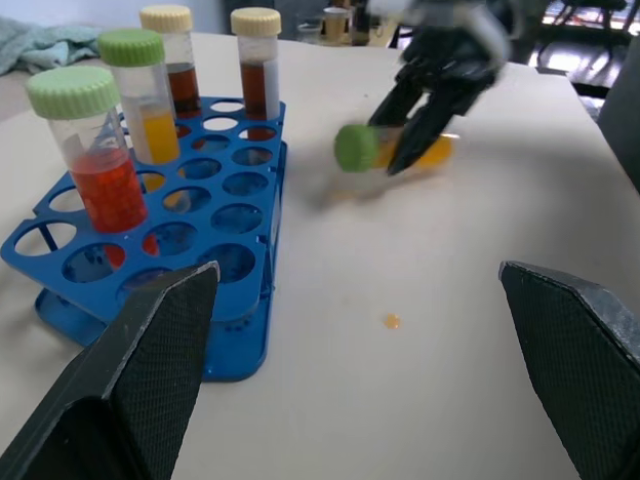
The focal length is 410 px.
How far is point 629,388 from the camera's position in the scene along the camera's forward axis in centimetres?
6.0

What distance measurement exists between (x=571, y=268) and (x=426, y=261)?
0.095m

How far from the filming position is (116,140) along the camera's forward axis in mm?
185

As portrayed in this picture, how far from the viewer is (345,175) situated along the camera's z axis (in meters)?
0.339

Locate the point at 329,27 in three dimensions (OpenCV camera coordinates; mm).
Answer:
(31, -686, 1286)

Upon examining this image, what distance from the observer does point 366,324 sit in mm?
219

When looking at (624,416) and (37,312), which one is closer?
(624,416)

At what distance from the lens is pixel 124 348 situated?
6.2 cm

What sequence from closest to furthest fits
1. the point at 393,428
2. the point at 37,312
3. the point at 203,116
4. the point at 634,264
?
the point at 393,428
the point at 37,312
the point at 634,264
the point at 203,116

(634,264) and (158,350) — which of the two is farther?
(634,264)

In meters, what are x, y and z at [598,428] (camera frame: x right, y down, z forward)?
(0.046, 0.031, 0.066)

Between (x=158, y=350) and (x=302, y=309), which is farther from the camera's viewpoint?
(x=302, y=309)

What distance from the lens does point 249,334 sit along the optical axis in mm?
209

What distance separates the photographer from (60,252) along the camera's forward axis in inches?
7.58

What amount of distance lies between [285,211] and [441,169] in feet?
0.484

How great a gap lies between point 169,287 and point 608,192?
1.242 ft

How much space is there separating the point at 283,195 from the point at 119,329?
0.254 meters

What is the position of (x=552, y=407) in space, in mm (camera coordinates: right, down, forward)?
(46, 33, 79)

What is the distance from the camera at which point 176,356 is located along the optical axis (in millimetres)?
75

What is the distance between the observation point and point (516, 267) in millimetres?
93

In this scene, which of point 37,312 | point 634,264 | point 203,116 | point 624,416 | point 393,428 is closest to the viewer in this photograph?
point 624,416

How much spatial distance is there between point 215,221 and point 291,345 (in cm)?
7.8

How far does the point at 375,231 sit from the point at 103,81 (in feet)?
0.605
